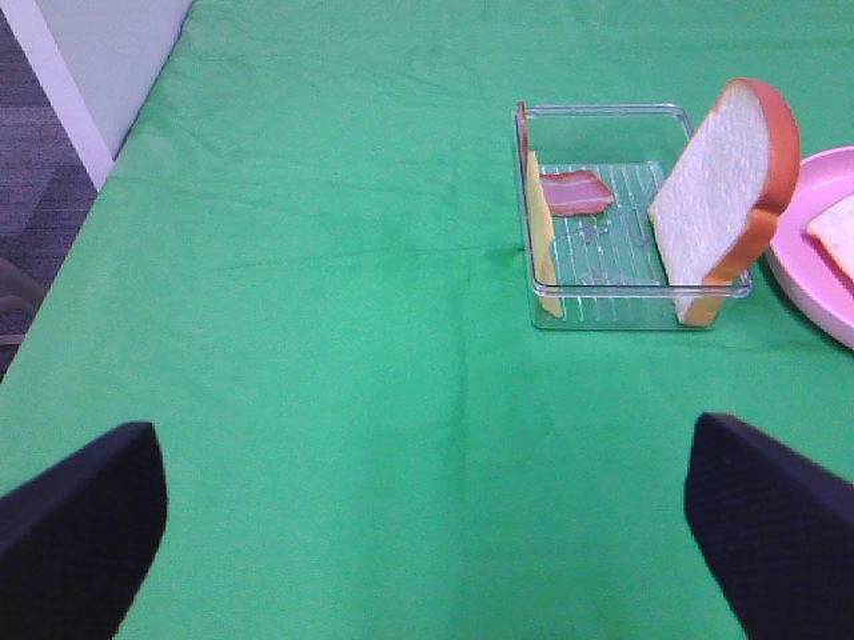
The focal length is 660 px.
Query: Should someone behind the camera, looking the same way, grab the bacon @ (574, 192) with their left or right hand to avoid reaching across their body?
Result: right
Query: Is the pixel column number of the plate @ (819, 290) lower than that of the image's centre column?
Result: no
Query: Sweeping your eyes across the image from right to left, which do you reach first, the bacon @ (574, 192) or the crust @ (783, 136)?
Result: the crust
Query: In a per-half count of items, which half's total, right or left, does the crust @ (783, 136) add to?
Result: right
